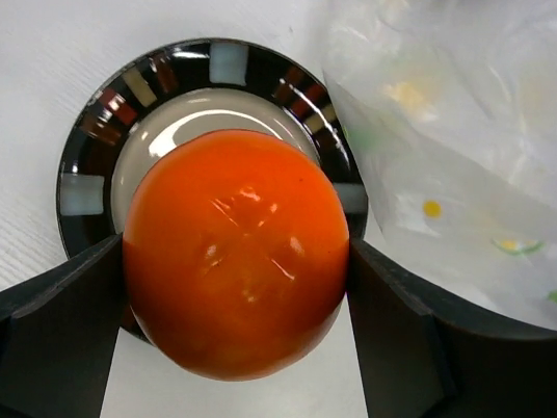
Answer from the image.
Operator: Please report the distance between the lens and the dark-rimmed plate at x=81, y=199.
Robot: 0.257 metres.
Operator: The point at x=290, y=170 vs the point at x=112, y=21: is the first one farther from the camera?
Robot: No.
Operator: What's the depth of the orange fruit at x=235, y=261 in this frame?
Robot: 0.108 metres.
